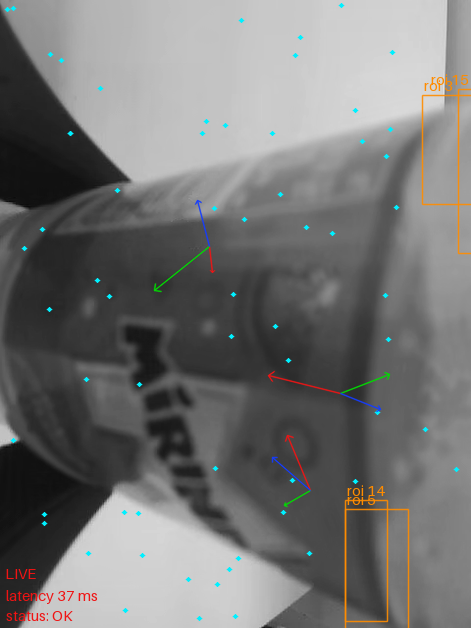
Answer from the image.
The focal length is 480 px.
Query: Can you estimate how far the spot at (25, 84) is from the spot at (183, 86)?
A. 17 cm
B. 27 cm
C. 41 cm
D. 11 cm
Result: A
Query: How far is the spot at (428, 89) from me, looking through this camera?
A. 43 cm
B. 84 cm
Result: A
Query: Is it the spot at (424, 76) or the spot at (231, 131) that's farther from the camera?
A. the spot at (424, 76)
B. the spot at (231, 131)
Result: A
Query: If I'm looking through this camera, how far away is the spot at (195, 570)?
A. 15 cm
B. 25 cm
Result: B
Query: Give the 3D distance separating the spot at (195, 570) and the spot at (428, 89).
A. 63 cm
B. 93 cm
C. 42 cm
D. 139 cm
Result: C
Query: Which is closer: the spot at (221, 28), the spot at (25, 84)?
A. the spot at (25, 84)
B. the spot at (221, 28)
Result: A
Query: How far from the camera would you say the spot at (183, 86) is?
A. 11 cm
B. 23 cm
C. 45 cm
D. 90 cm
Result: B
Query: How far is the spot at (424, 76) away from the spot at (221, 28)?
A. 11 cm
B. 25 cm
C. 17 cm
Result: B
